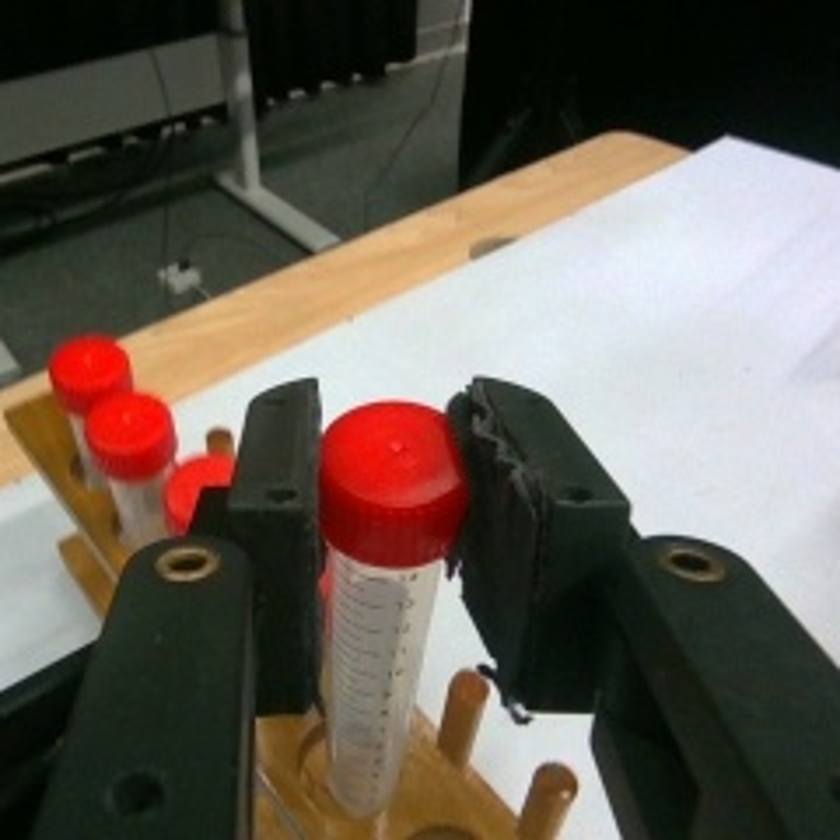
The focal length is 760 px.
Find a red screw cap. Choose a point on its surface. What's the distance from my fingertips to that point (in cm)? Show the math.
Where the fingertips would meet: at (386, 471), depth ≈ 11.4 cm
Red screw cap: at (127, 421), depth ≈ 18.1 cm
Forward = object depth - fingertip depth = 18.1 - 11.4 = 6.7 cm
Right of the fingertips ≈ -5.6 cm
Down from the fingertips ≈ -0.7 cm
Distance = √(forward² + right² + down²) = √(6.7² + (-5.6)² + (-0.7)²) = 8.8 cm
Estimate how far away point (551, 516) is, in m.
0.073
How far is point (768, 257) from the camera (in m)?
0.477
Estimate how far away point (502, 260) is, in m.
0.484
